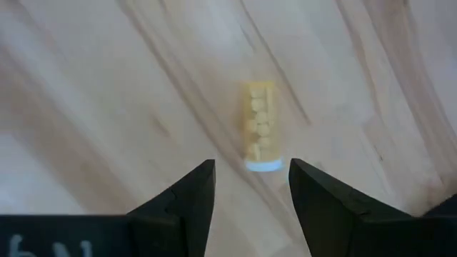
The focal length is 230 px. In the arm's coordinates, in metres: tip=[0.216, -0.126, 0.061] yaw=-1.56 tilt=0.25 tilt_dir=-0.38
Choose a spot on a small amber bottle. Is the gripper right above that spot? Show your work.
Small amber bottle: pixel (260, 128)
Spot straight below the gripper: (236, 142)
Offset right in the picture ≈ 0.018 m
Offset up in the picture ≈ 0.011 m
Picture right, in the arm's axes = (cos(yaw), sin(yaw)) = (cos(-1.56), sin(-1.56)) = (0.011, -1.000)
Picture up, in the arm's axes = (-sin(yaw), cos(yaw)) = (1.000, 0.011)
Move = offset right * picture right + offset up * picture up = 0.018 * (0.011, -1.000) + 0.011 * (1.000, 0.011) = (0.011, -0.018) m
Goal = tip + move = (0.216, -0.126) + (0.011, -0.018) = (0.227, -0.144) m
Length of the move = sqrt(0.011^2 + (-0.018)^2) = 0.021 m
Lined up (within 0.02 m)? 0.021 >= 0.02, so no
